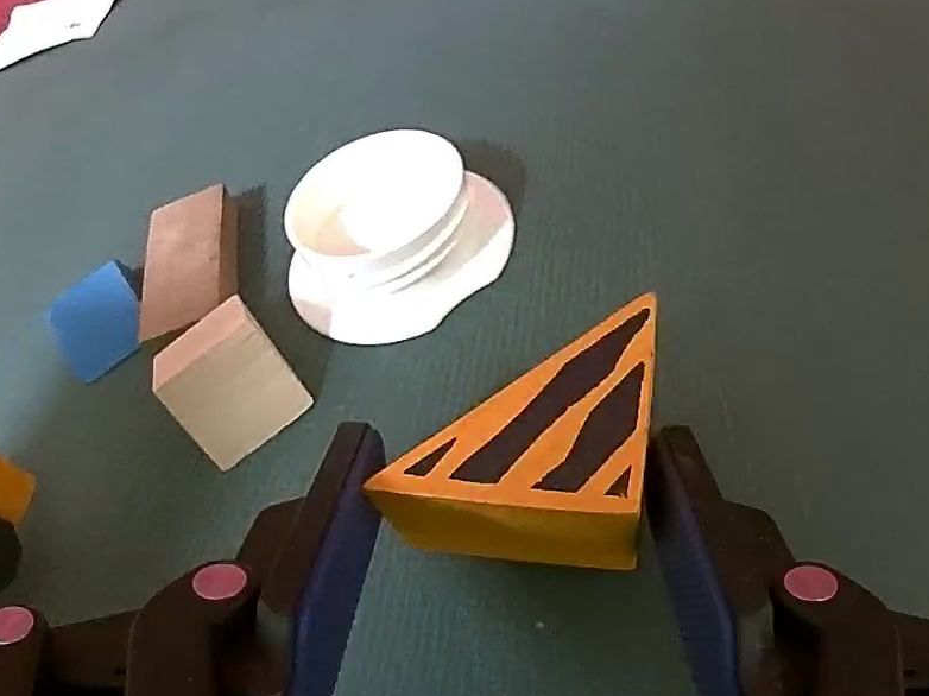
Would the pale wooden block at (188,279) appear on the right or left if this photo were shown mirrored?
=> right
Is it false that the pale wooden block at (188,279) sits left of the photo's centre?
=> no
